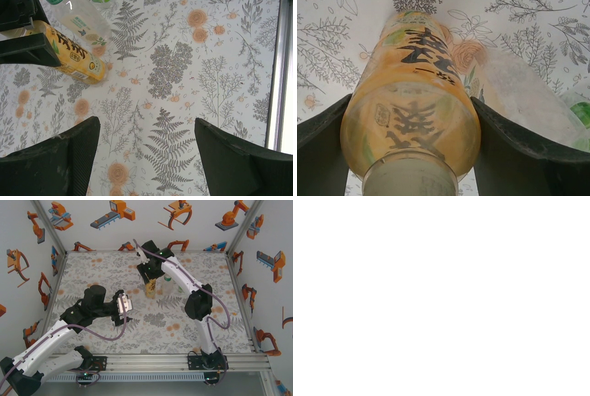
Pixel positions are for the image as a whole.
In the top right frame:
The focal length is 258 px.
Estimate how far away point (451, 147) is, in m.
0.10
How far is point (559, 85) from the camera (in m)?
0.28
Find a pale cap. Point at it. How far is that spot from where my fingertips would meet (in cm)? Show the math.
Where the fingertips would meet: pixel (410, 99), depth ≈ 14.9 cm
Pale cap: pixel (409, 195), depth ≈ 7.4 cm
Ahead = object depth − fingertip depth = 7.4 − 14.9 = -7.5 cm
Right of the fingertips ≈ 0.1 cm
Down from the fingertips ≈ 1.8 cm
Total distance = √(ahead² + right² + down²) = √((-7.5)² + 0.1² + 1.8²) = 7.7 cm
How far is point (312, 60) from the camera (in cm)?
28.4
